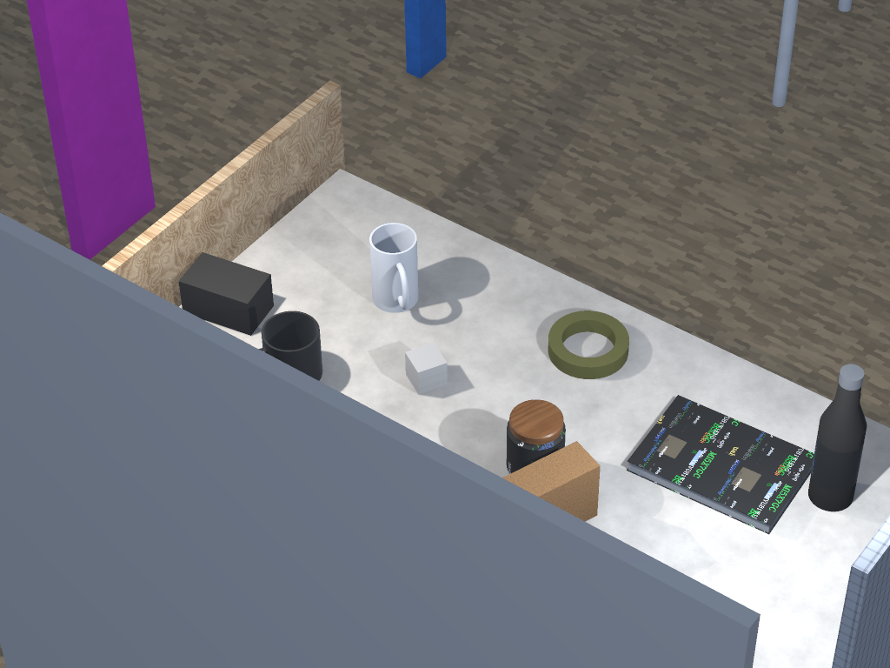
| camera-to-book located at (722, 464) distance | 9.3 ft |
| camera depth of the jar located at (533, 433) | 9.1 ft |
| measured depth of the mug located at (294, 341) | 9.9 ft |
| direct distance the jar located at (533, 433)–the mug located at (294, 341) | 1.4 ft |
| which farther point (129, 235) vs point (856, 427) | Point (129, 235) |
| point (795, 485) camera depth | 9.2 ft |
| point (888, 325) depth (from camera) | 13.1 ft |
